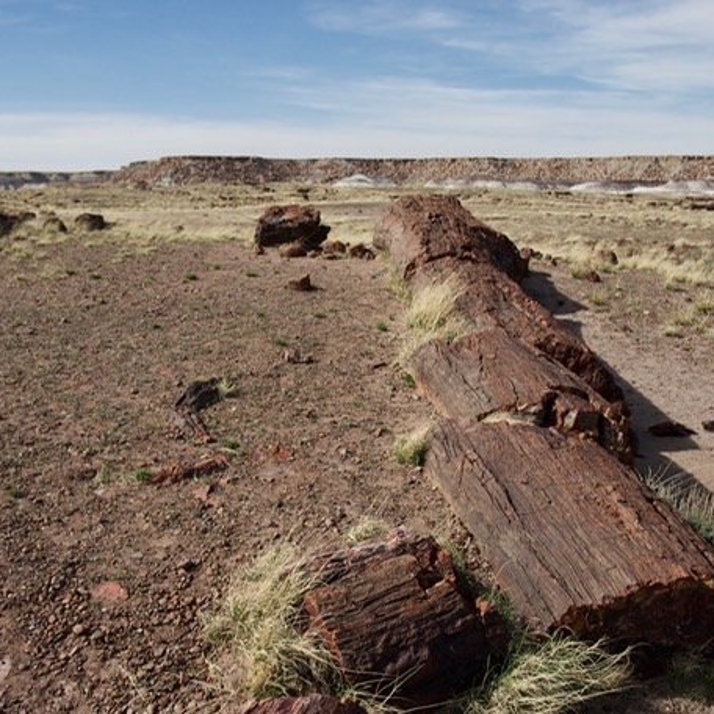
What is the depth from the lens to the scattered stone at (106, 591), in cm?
448.0
